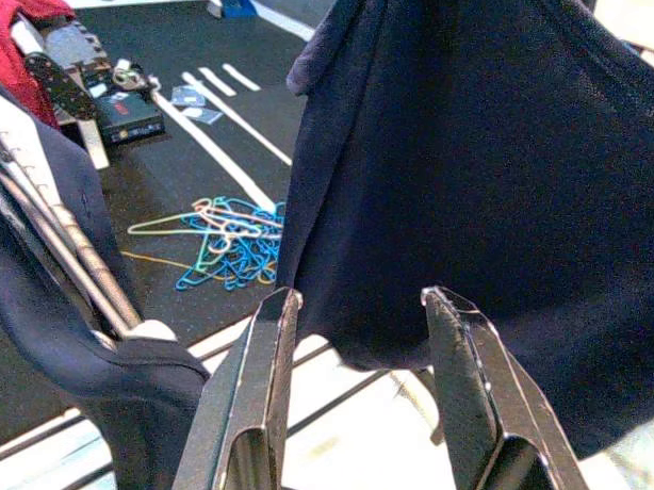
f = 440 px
What is the depth value of the point at (496, 347)? Report lengths in cm.
=> 8.0cm
Tell me the distance from the camera to the point at (447, 336). Report lengths in cm.
=> 9.1cm
Which one is deeper in the image, the point at (69, 82) or the point at (63, 446)?
=> the point at (69, 82)
Based on this photo, what's the distance between the point at (69, 82) and the point at (20, 486)? Report lengths in cm.
=> 88.5cm
From the camera, how far is the point at (20, 486)? Report lengths in cm.
=> 80.1cm
Tell me how far into the scene the point at (419, 414) sits, measured from the camera. Report lengths in cm.
=> 96.7cm
